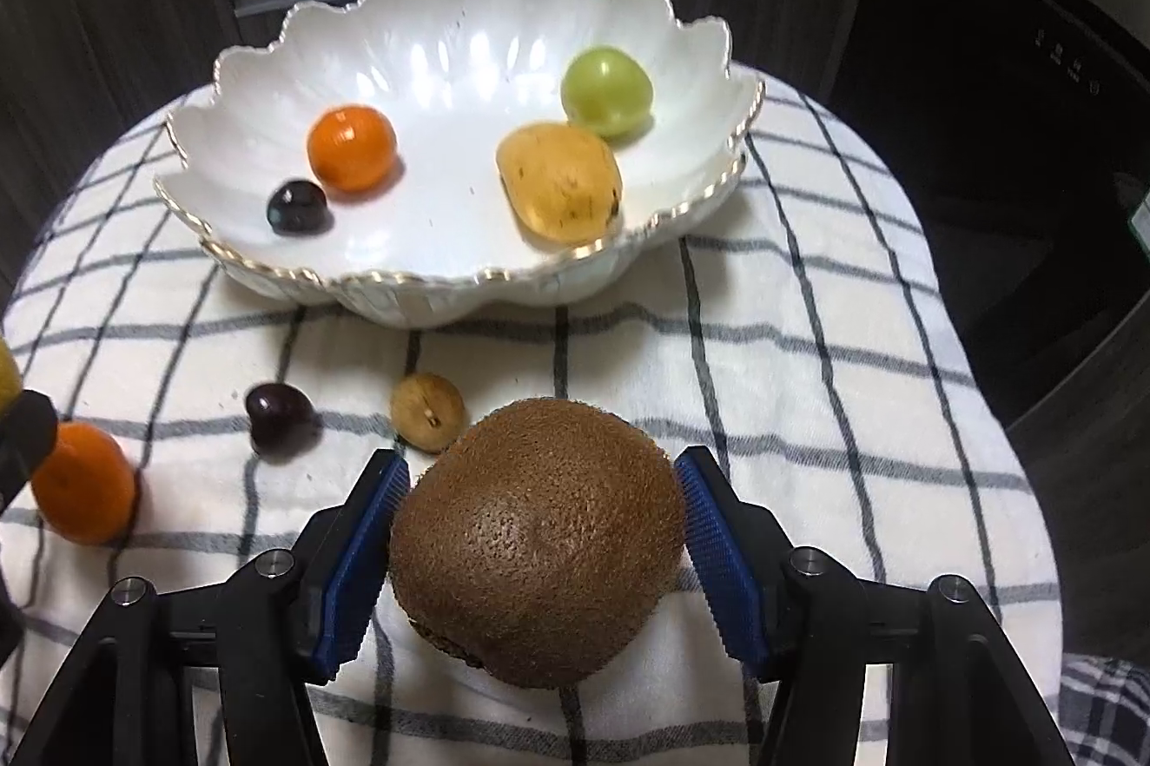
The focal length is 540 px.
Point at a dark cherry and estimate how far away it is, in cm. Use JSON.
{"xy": [276, 418], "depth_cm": 16.6}
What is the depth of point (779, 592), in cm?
6.7
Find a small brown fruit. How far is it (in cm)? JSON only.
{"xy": [428, 411], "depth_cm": 17.0}
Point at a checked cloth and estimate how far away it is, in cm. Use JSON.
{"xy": [793, 344], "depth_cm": 20.7}
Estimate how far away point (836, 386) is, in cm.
19.5
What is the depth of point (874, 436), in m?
0.180
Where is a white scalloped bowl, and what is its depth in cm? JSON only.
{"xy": [254, 83], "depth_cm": 25.8}
